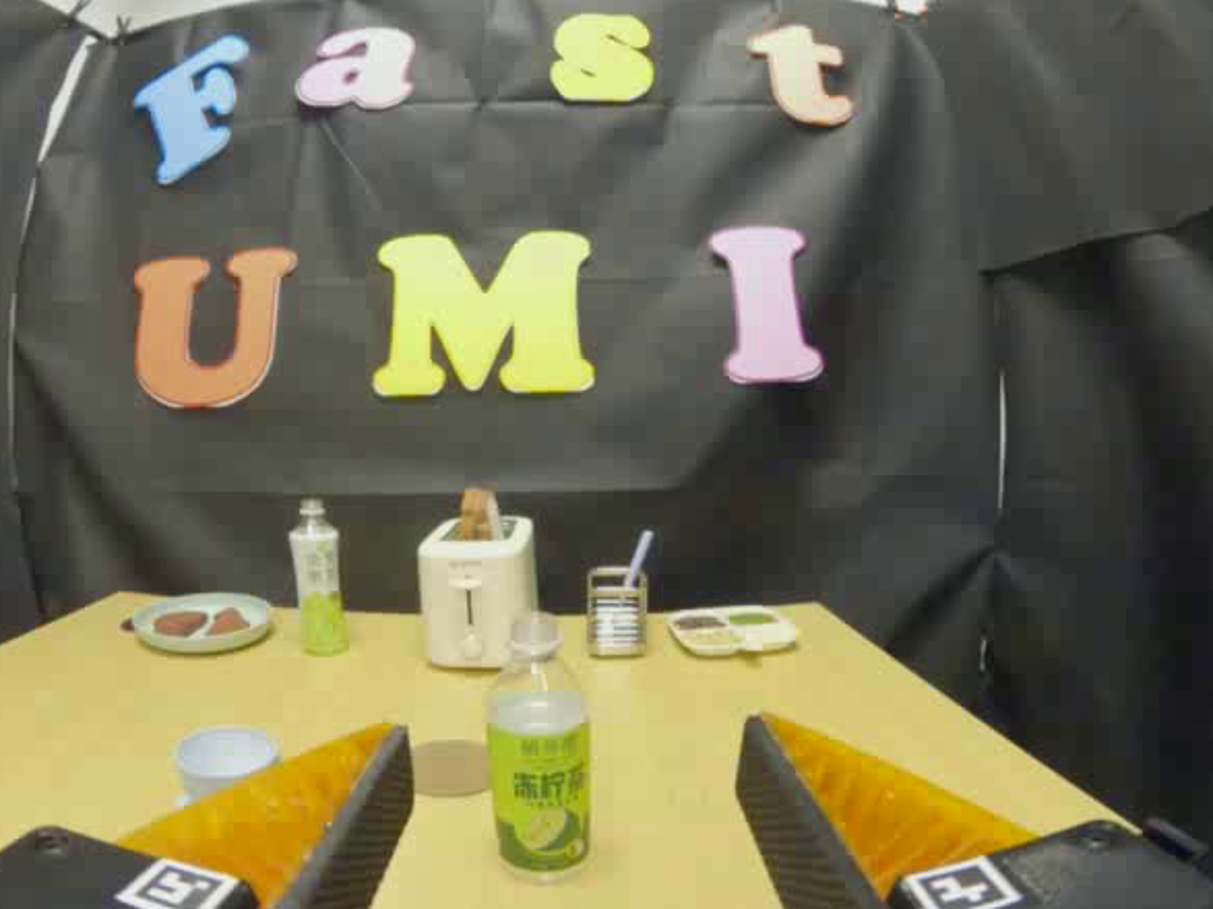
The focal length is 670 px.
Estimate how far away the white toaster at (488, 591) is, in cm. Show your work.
Actual size ≈ 12.8 cm
Edge pixels: (421, 596), (536, 589)
Size in pixels = √((536 - 421)² + (596 - 589)²) = 115 px
Depth = focal length · actual size / size in pixels = 670 · 12.8 / 115 = 74.6 cm
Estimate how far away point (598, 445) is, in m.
1.01
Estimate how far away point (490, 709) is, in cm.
34.3
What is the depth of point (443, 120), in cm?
101.0
